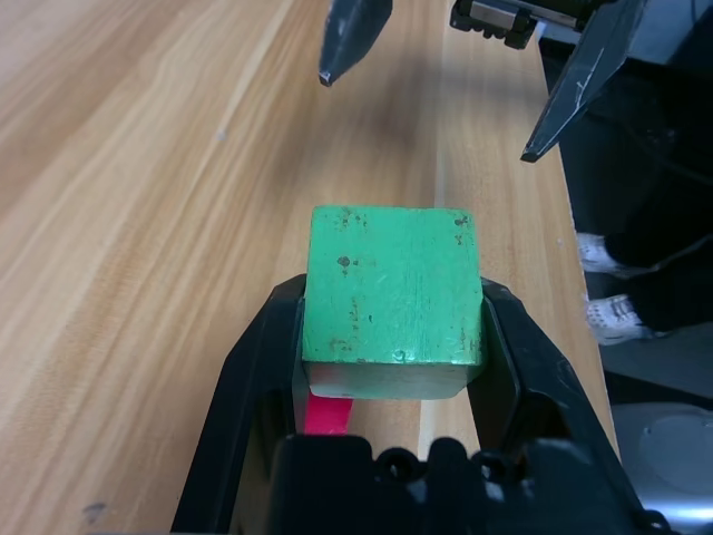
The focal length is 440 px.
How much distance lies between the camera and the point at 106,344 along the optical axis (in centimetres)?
19.1

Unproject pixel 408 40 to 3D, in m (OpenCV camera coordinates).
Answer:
(0.049, -0.205, 0.384)

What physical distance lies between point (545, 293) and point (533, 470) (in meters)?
0.195

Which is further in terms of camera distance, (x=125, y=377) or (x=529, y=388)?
(x=125, y=377)

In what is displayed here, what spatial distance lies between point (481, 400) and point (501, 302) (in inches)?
0.91

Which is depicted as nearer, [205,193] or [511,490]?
[511,490]

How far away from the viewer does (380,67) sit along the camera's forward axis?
1.155 feet

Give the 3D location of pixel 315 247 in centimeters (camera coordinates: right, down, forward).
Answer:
(-0.9, -0.6, 10.8)

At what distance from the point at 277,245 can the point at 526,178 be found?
175 millimetres

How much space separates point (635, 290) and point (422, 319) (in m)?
1.136

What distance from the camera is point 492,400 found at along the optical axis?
9.1cm

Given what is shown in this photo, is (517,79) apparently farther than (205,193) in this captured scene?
Yes

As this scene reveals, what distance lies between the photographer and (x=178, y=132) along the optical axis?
0.277 metres

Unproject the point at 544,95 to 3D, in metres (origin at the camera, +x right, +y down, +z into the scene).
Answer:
(0.159, -0.146, 0.358)

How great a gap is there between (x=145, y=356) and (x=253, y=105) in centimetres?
19.1

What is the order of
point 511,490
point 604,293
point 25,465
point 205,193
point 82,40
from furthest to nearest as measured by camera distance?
1. point 604,293
2. point 82,40
3. point 205,193
4. point 25,465
5. point 511,490

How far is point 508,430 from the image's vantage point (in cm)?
8.3

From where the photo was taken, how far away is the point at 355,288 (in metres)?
0.102

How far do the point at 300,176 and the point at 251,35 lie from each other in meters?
0.170

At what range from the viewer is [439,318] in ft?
0.326

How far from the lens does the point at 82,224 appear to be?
22.6 centimetres

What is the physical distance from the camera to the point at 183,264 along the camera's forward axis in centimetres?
22.1

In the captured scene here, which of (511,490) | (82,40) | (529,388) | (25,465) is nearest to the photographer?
(511,490)
